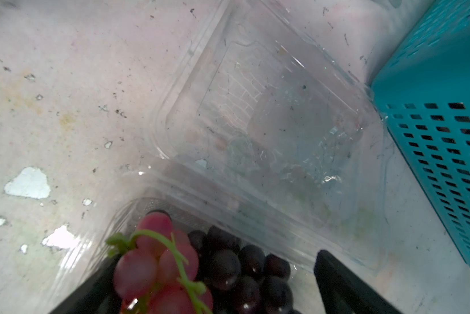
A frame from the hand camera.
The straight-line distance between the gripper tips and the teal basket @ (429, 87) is 180 mm.
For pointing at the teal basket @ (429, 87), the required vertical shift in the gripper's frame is up.
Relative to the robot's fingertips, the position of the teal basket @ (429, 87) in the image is higher.
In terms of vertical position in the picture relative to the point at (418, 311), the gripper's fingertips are further up.
